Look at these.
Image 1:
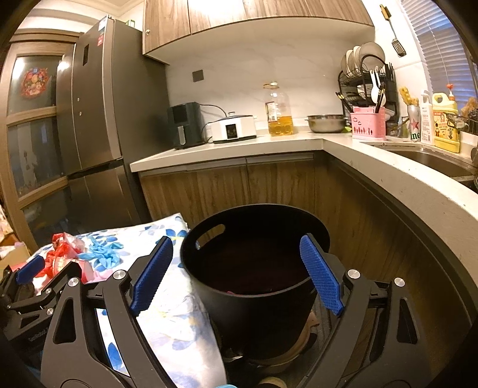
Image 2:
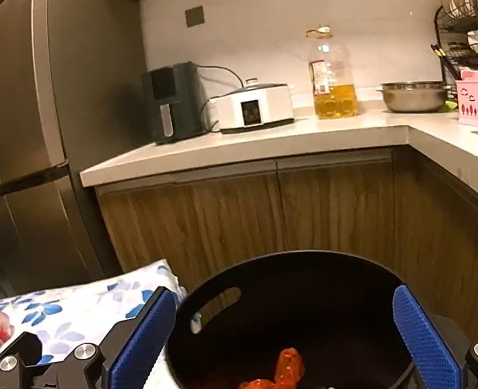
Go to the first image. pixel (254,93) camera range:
1155 mm
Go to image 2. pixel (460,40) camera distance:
874 mm
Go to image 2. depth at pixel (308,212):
778 mm
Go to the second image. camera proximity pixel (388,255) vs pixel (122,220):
Pixel (388,255)
